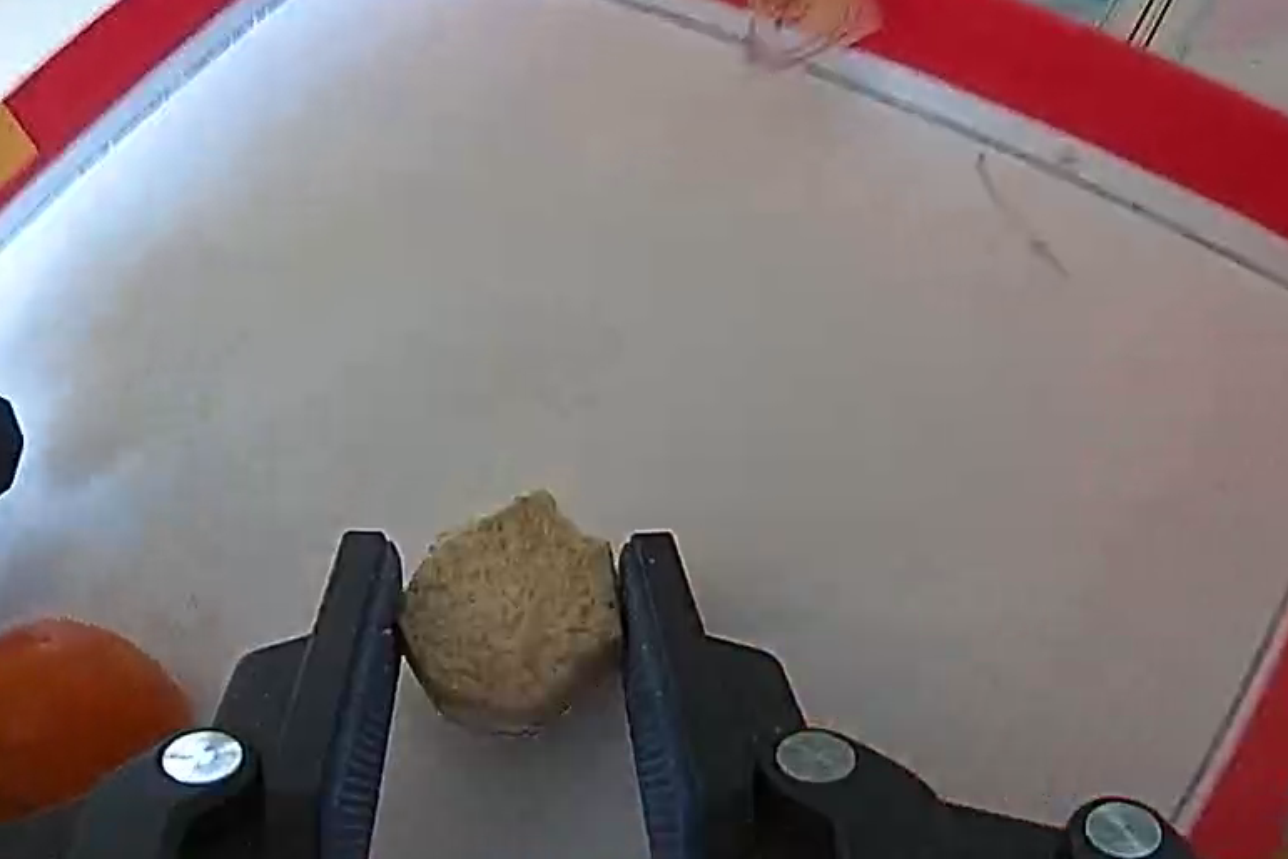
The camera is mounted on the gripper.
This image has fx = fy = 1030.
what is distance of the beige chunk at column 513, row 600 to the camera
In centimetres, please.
11.0cm.
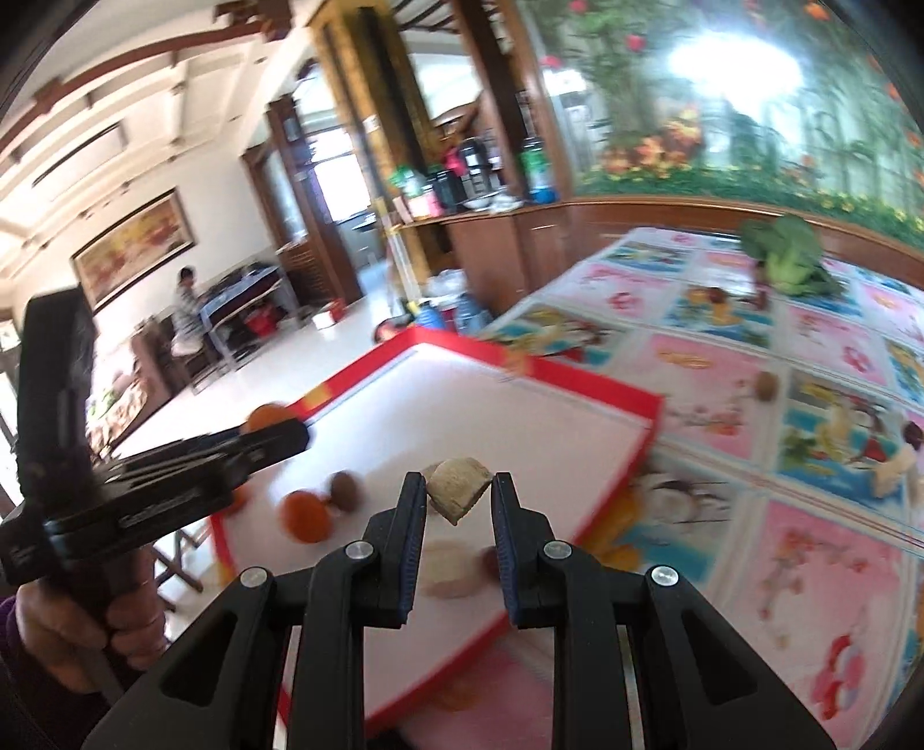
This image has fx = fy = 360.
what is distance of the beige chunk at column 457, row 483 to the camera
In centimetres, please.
11.2cm.
